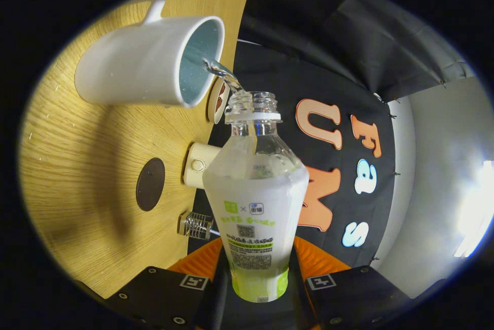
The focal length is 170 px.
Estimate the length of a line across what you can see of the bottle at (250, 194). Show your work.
Actual span ≈ 5.1 cm
Edge pixels: (204, 185), (301, 205)
Apparent span = √((301 − 204)² + (205 − 185)²) = 99 px
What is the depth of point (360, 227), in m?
0.855
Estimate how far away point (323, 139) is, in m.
0.817
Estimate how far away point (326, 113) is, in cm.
85.5
